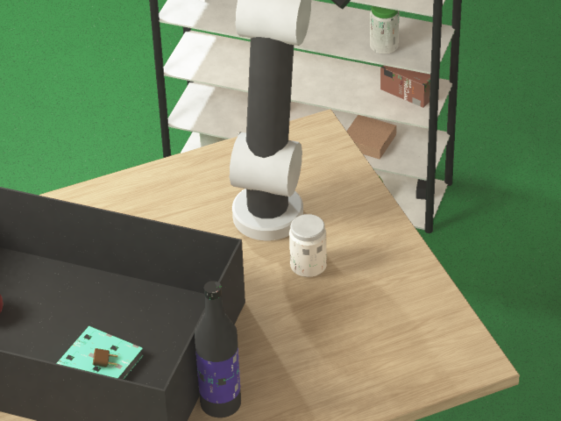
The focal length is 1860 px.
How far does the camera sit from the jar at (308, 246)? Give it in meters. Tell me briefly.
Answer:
It's about 3.59 meters away.
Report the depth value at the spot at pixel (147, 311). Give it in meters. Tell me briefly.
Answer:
Looks like 3.60 meters.
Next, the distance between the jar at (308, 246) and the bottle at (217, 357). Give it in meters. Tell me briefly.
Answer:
roughly 0.40 meters
